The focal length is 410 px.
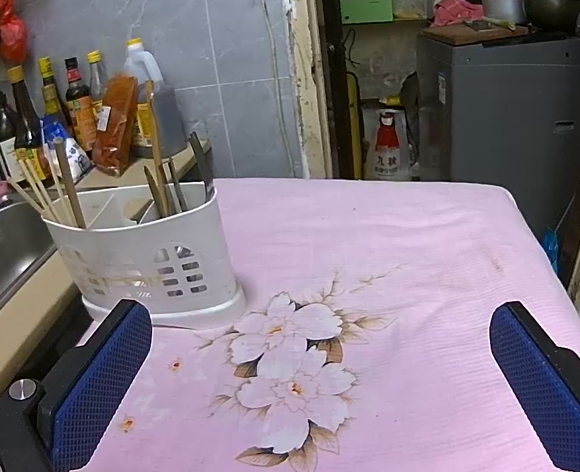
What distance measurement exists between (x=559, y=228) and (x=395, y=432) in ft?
3.920

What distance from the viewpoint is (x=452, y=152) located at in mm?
1119

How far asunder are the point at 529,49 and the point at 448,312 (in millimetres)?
982

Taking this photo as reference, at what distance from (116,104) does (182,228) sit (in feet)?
1.756

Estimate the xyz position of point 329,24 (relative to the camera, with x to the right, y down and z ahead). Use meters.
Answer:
(0.141, -0.789, 1.376)

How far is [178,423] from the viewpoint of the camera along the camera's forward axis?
0.935 feet

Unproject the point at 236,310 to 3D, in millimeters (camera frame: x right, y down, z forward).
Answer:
(-52, 73, 387)

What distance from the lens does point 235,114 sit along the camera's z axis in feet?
2.689

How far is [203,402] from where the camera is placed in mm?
301

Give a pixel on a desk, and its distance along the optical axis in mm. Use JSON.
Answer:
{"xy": [419, 247], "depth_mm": 435}

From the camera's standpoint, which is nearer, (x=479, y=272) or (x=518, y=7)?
(x=479, y=272)

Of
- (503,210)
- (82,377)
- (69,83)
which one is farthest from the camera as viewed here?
(69,83)

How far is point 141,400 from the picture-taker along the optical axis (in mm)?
306

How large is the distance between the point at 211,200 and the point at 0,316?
340 mm

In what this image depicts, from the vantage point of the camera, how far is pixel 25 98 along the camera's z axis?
0.679 metres

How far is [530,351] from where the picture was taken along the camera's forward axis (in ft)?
0.267

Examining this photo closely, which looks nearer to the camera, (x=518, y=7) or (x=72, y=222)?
(x=72, y=222)

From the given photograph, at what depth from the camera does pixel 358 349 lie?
0.330 m
